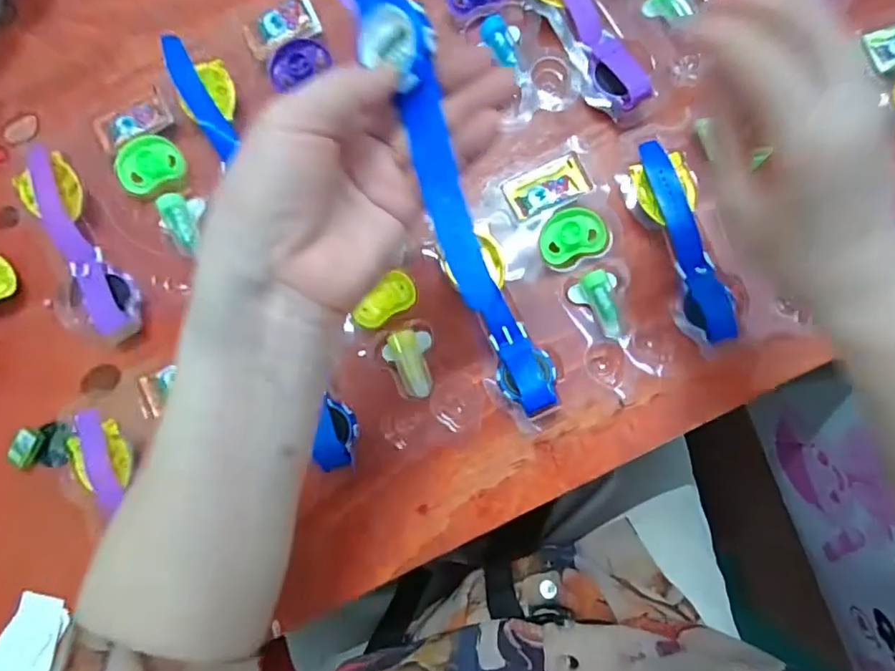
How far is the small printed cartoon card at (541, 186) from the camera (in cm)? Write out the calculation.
Opposite edges: (507, 204), (584, 170)
Actual size ≈ 5.9 cm
Size in the image = √((584 − 507)² + (204 − 170)²) = 84 px
Focal length ≈ 540 px
Depth = focal length × actual size / size in the image = 540 × 5.9 / 84 = 37.9 cm
